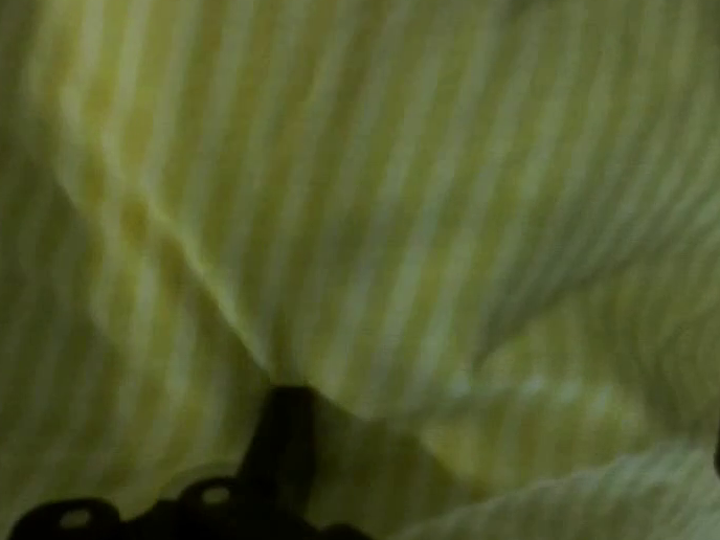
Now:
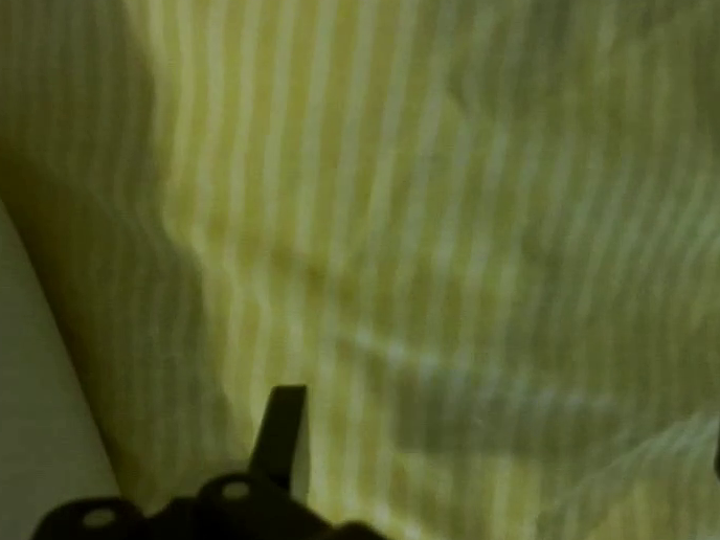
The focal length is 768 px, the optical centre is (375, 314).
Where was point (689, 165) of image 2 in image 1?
[697, 133]
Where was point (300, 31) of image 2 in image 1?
out of view
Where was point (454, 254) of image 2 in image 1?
[423, 181]
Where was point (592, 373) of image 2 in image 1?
[561, 366]
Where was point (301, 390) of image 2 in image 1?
on the gripper
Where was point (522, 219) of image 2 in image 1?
[509, 153]
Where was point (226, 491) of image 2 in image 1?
on the gripper
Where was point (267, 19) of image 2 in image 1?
out of view
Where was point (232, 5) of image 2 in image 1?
out of view
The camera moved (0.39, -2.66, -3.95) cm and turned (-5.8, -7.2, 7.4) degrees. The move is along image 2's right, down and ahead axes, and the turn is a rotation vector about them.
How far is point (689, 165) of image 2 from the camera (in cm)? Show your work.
Match in image 1: (697, 133)
Lens distortion: small
Without the rotation = (697, 133) rotated by (5.8, 7.2, -7.4) degrees = (796, -17)
Shift in y = -17 − 165 = -182 px
Pixels from centre = -17 − 314 = -331 px
Depth = (focal length × move down − pixels from centre × move ahead) / shift = (768 × (-2.66) − (-331) × (-3.95)) / (-182) = (-2042.88 − 1307.45) / (-182) = -3350.33 / (-182) = 18.4 cm
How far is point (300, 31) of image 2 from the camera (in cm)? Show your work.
Match in image 1: out of view, so can't triangulate
Depth by eye ≈ 15.6 cm
